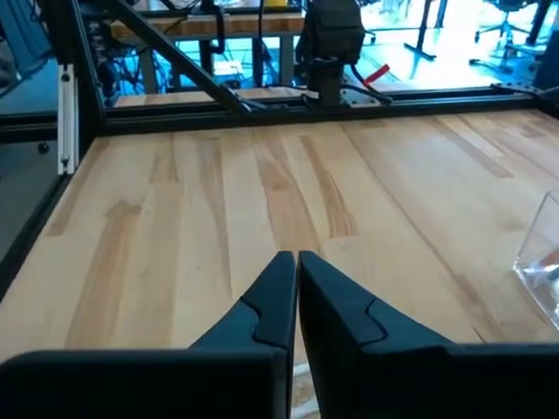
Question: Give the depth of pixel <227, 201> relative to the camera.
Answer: Approximately 0.415 metres.

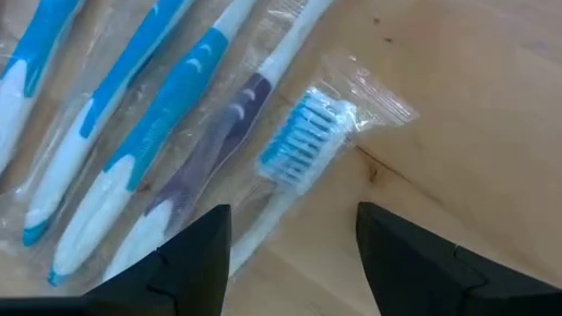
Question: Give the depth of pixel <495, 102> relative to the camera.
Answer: Approximately 0.104 metres.

